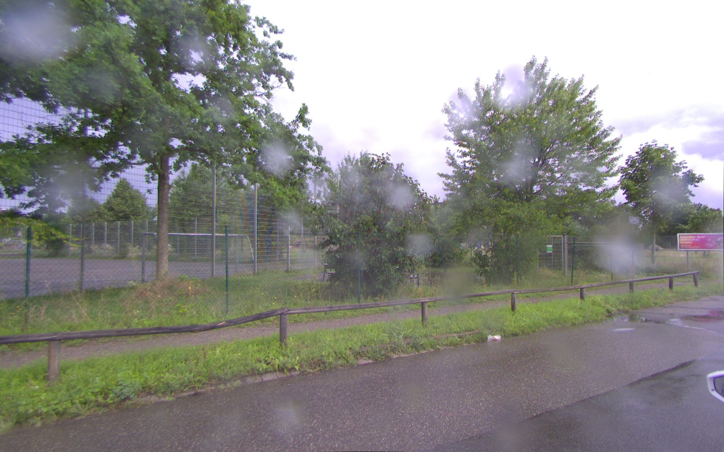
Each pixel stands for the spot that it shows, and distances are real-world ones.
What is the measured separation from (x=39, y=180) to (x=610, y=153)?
62.4 ft

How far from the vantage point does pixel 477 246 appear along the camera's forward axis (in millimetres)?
15489

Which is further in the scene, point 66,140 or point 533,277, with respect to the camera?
point 533,277

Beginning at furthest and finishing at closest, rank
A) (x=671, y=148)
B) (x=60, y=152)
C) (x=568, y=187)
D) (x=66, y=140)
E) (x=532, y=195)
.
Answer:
(x=671, y=148), (x=568, y=187), (x=532, y=195), (x=66, y=140), (x=60, y=152)

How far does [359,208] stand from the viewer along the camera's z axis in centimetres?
1037

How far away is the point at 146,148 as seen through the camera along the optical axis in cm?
871

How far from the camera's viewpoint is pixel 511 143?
1692 centimetres

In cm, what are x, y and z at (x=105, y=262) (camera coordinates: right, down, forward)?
(-889, 111, 1273)

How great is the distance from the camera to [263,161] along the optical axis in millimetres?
13286

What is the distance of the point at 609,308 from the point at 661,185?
51.9 feet

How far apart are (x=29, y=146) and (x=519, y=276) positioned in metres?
14.8

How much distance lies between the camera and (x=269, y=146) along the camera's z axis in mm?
10531

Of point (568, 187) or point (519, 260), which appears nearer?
point (519, 260)

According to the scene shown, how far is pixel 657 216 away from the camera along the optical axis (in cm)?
2079

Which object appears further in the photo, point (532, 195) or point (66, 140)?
point (532, 195)

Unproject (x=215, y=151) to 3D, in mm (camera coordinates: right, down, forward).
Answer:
(-4593, -2264, 11383)

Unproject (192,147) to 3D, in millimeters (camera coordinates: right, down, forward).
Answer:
(-5064, -2315, 10924)

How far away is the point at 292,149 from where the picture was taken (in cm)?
1189

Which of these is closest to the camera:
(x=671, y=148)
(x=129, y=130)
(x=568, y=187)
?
(x=129, y=130)

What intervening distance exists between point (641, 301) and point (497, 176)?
9508mm

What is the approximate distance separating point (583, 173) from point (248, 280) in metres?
14.4

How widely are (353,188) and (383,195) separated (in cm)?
123

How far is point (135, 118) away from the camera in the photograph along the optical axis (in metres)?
8.11
